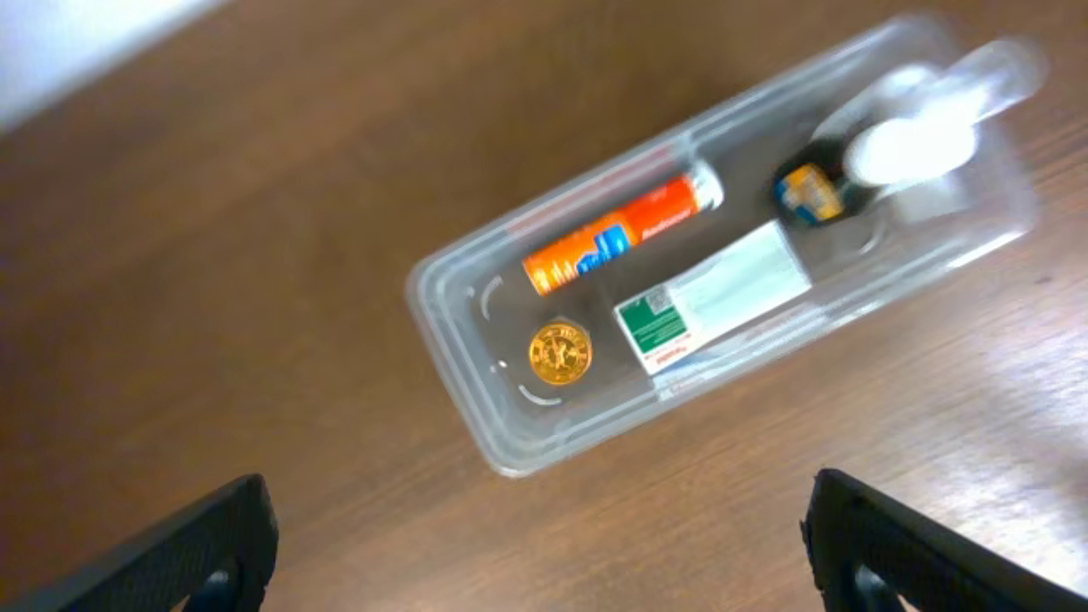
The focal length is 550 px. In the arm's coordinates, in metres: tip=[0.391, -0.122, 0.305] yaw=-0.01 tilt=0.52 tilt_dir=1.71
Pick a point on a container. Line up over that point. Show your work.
Container: pixel (886, 252)
Spot straight below the gripper: (581, 378)
Error right in the image ≈ 0.215 m
Error up in the image ≈ 0.090 m
Image right, in the arm's axes = (cos(yaw), sin(yaw)) = (cos(-0.01), sin(-0.01)) = (1.000, -0.010)
Image up, in the arm's axes = (-sin(yaw), cos(yaw)) = (0.010, 1.000)
Move = error right · image right + error up · image up = 0.215 · (1.000, -0.010) + 0.090 · (0.010, 1.000) = (0.216, 0.088) m
New position = tip + move = (0.391, -0.122) + (0.216, 0.088) = (0.607, -0.034) m
Length of the move = √(0.216² + 0.088²) = 0.233 m
Already lined up (within 0.02 m)? 0.233 ≥ 0.02, so no
